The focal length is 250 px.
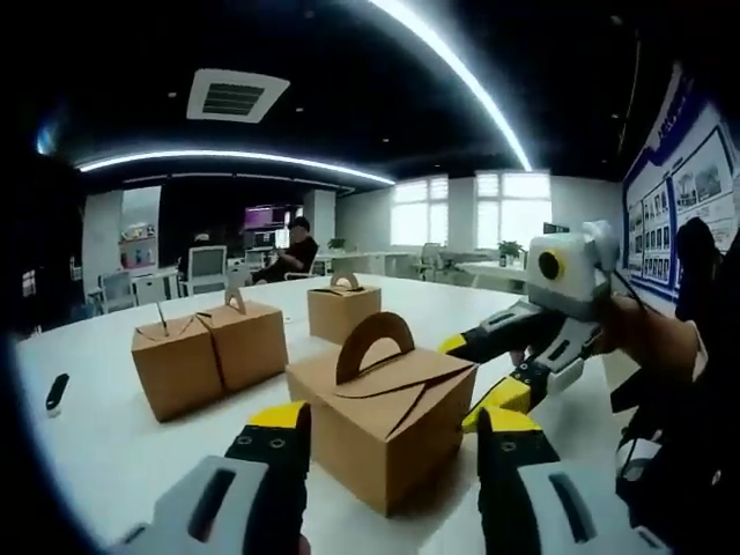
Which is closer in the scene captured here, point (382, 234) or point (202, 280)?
point (202, 280)

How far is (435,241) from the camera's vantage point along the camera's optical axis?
5138mm

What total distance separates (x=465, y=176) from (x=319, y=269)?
351.5cm

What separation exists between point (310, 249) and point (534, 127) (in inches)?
132.77

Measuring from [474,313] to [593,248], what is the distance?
17.52 inches

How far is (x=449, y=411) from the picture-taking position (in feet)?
0.435

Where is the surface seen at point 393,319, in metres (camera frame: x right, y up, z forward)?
(0.003, -0.015, 0.158)

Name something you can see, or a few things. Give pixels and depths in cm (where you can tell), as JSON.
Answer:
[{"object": "white table", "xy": [94, 439]}, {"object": "person", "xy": [294, 249], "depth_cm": 247.5}, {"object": "brown paper box", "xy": [386, 422], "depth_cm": 10.2}]

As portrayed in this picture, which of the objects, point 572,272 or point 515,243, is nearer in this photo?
point 572,272

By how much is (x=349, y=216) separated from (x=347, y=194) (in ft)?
2.205

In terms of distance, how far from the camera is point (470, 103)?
2126mm

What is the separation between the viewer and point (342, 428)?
0.111 meters

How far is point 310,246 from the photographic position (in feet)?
8.190

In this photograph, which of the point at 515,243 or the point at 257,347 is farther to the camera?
the point at 515,243

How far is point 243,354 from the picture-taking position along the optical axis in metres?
0.238

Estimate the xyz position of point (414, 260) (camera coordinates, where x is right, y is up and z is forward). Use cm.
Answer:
(54.7, 75.7, 515.0)

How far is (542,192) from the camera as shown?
11.977 ft

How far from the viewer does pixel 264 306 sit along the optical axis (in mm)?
289
